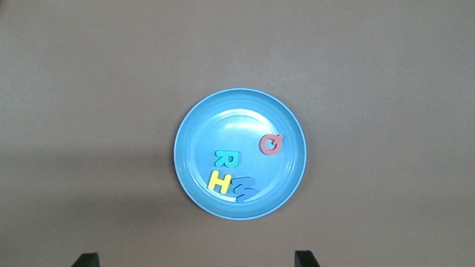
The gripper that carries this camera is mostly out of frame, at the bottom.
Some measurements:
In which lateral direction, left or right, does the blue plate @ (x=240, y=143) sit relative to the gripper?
Right, no doubt.
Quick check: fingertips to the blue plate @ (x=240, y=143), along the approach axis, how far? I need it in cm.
Still 34.9 cm.
